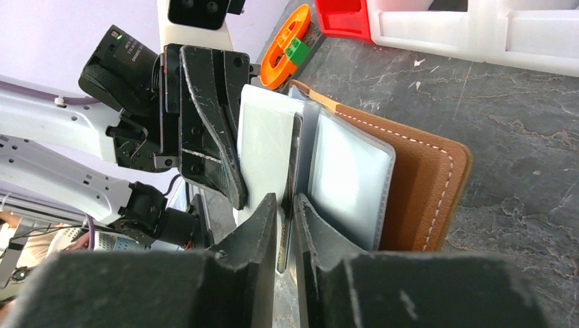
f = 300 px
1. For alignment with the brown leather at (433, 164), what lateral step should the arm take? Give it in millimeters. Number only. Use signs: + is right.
46
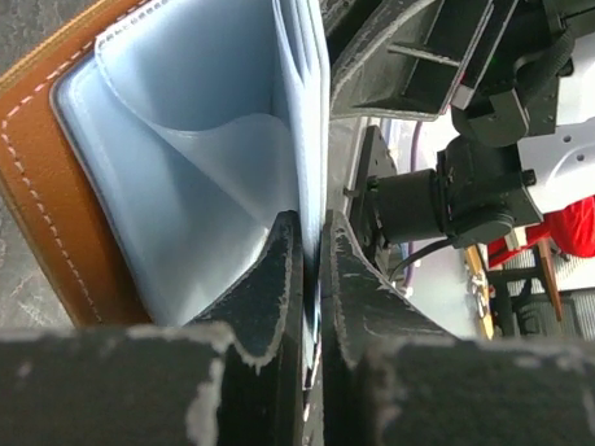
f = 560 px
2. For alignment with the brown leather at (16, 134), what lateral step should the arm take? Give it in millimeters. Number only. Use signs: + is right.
-53
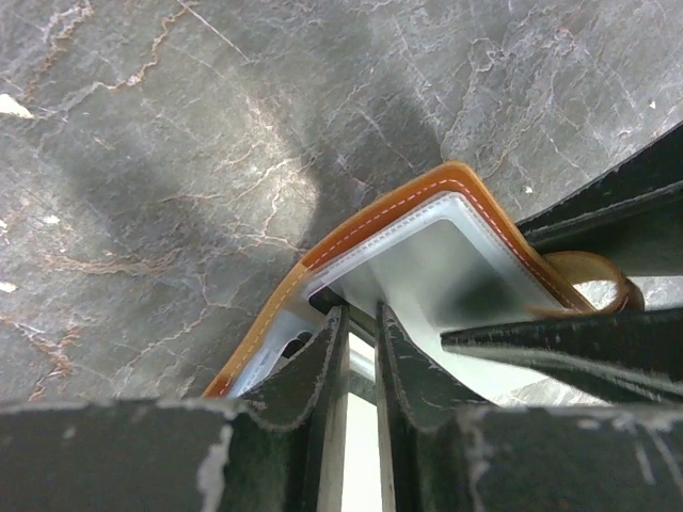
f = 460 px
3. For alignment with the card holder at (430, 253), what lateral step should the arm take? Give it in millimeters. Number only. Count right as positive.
19
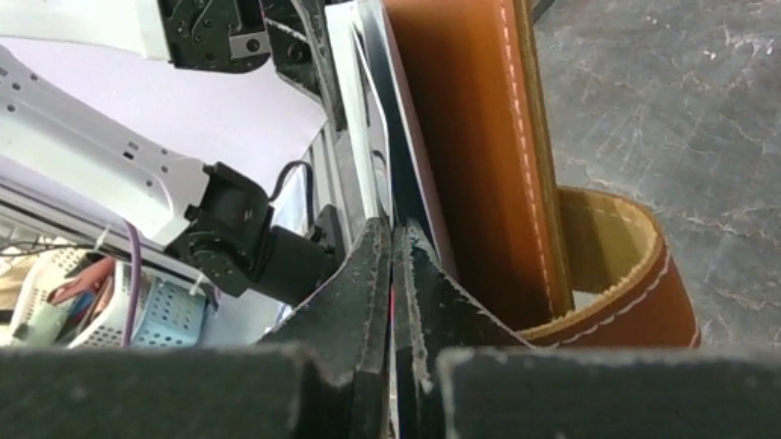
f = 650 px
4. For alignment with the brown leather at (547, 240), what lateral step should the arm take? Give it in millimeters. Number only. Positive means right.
34
